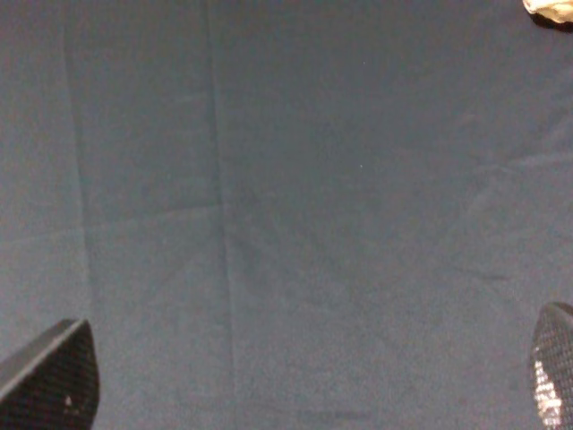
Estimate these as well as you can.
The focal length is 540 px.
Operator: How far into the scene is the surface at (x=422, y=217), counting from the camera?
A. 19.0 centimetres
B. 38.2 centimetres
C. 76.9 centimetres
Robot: B. 38.2 centimetres
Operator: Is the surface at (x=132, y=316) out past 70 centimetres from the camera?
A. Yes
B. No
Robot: B. No
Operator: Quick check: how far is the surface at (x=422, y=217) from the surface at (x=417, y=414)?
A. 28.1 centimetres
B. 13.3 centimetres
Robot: B. 13.3 centimetres
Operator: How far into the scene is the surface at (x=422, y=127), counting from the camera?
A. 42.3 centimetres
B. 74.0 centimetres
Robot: A. 42.3 centimetres
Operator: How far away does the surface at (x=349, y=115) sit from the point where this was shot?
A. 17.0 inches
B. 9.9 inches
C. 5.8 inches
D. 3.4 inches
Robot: A. 17.0 inches
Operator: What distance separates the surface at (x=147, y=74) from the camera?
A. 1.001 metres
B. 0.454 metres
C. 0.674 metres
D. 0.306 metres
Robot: B. 0.454 metres
